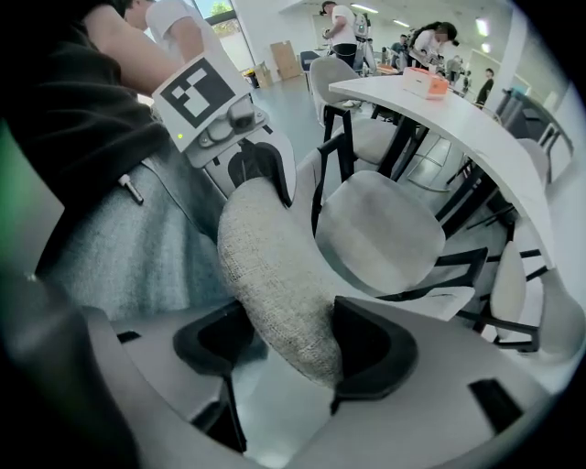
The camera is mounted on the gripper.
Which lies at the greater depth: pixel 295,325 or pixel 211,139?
pixel 211,139
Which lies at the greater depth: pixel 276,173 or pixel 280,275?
pixel 276,173
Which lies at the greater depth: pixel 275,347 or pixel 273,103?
pixel 273,103
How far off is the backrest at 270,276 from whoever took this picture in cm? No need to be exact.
9 centimetres
